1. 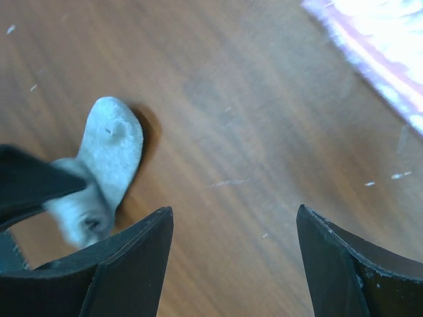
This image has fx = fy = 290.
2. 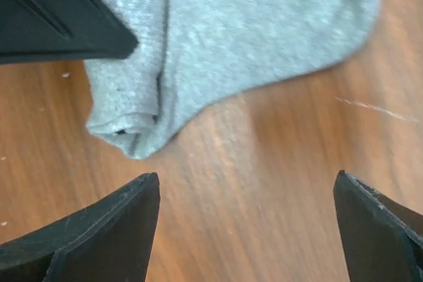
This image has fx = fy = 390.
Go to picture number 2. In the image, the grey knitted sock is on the right.
